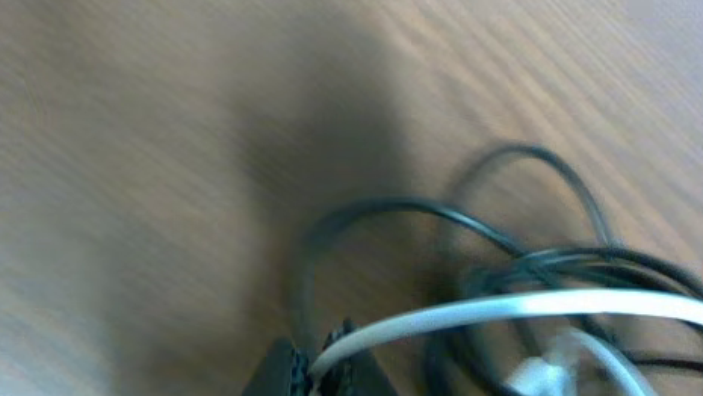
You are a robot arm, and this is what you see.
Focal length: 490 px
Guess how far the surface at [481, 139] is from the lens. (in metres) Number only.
0.210
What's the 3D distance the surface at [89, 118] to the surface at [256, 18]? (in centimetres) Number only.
6.9
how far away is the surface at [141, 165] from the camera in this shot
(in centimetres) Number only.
14.9
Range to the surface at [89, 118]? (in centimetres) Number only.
14.5
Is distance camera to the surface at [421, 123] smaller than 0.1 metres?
no
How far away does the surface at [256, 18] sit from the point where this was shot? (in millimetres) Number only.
177
